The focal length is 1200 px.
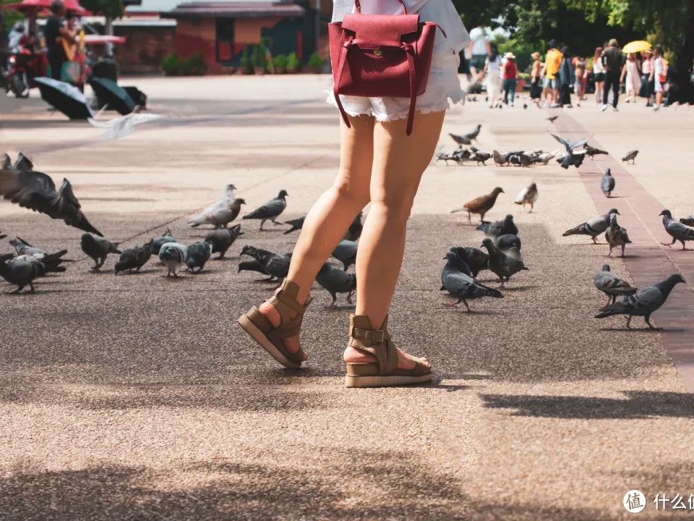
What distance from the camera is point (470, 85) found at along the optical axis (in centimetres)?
4078

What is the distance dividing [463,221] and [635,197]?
2375 mm

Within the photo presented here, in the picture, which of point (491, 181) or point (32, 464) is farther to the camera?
point (491, 181)

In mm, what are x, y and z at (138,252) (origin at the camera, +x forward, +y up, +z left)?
(7607, 53, 1321)

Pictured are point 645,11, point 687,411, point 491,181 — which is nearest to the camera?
point 687,411

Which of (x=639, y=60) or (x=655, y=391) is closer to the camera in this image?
(x=655, y=391)

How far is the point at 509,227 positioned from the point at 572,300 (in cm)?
200

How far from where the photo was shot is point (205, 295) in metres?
6.90

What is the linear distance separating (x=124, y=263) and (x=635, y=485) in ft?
15.5

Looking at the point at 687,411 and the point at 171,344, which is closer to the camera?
the point at 687,411

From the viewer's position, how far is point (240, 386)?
478cm

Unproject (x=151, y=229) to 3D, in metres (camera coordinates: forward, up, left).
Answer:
(9.67, 0.25, 1.57)

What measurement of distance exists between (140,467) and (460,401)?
1.30 meters

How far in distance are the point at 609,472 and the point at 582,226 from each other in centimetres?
516

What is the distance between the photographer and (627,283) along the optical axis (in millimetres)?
6474

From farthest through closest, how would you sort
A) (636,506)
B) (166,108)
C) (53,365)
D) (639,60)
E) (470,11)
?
(470,11) → (639,60) → (166,108) → (53,365) → (636,506)

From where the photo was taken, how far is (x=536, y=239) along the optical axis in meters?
9.16

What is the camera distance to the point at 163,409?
443 cm

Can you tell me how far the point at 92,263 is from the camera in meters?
8.22

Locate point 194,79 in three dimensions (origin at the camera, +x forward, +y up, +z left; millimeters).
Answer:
(69065, 10416, 8753)

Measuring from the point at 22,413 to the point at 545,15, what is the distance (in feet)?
213

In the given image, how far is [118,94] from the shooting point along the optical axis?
34.4 feet

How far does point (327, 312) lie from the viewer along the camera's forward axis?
6435mm
